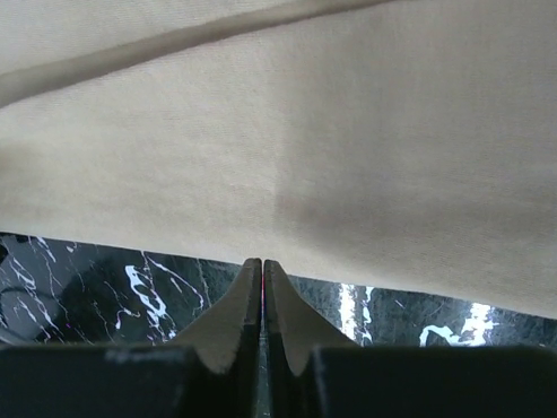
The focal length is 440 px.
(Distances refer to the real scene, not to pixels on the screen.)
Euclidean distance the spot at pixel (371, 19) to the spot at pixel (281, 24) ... 1.1 inches
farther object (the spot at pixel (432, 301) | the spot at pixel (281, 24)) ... The spot at pixel (432, 301)
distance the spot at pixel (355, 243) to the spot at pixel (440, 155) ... 1.9 inches
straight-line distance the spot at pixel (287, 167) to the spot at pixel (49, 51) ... 4.3 inches
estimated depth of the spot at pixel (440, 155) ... 5.1 inches
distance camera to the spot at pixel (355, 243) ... 6.4 inches
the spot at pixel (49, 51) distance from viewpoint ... 7.0 inches
